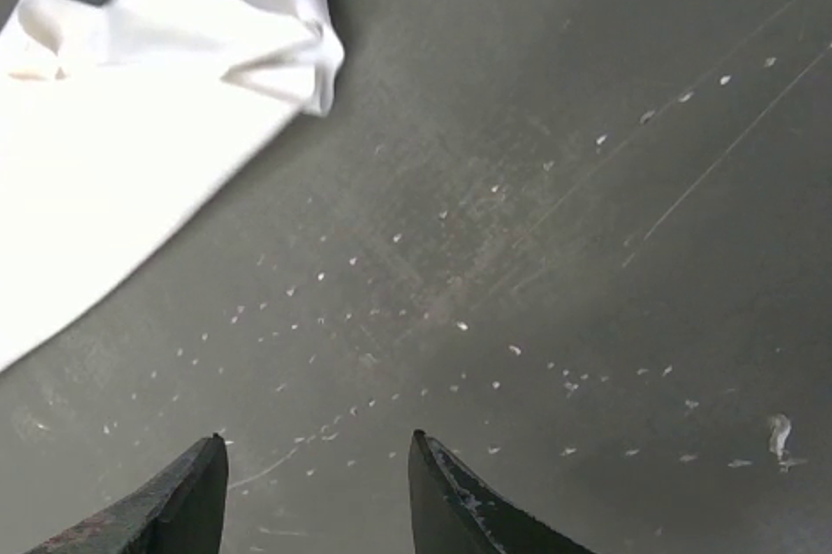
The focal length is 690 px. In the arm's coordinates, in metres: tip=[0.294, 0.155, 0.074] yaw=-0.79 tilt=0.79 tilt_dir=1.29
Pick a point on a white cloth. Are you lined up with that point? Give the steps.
White cloth: pixel (101, 123)
Spot straight below the gripper: (411, 390)
Gap right in the picture ~ -0.113 m
Gap up in the picture ~ 0.081 m
Picture right, in the arm's axes = (cos(yaw), sin(yaw)) = (cos(-0.79), sin(-0.79)) = (0.704, -0.710)
Picture up, in the arm's axes = (-sin(yaw), cos(yaw)) = (0.710, 0.704)
Move = gap right * picture right + gap up * picture up = -0.113 * (0.704, -0.710) + 0.081 * (0.710, 0.704) = (-0.022, 0.137) m
New position = tip + move = (0.294, 0.155) + (-0.022, 0.137) = (0.272, 0.292) m
Length of the move = sqrt((-0.022)**2 + 0.137**2) = 0.139 m
Lined up (within 0.02 m)? 0.139 >= 0.02, so no
